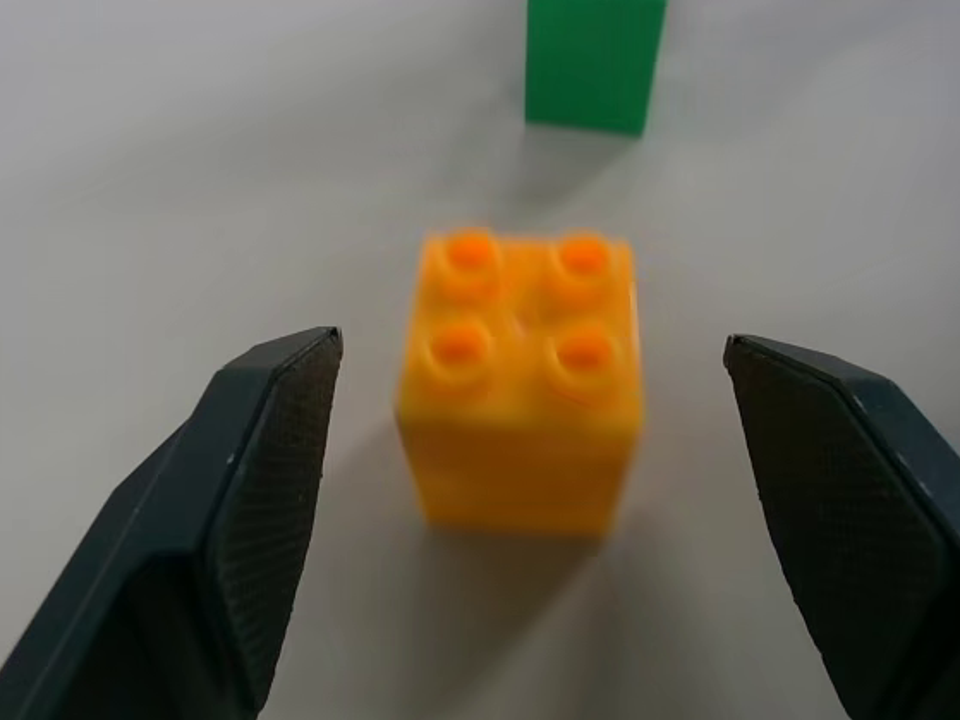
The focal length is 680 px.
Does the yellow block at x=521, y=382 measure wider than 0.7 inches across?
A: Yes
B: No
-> A
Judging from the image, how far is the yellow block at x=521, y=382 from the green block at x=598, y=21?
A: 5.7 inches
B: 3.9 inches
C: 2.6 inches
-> B
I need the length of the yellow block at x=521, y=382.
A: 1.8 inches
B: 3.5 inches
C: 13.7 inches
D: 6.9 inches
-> A
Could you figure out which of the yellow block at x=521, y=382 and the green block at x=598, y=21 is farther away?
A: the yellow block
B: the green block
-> B
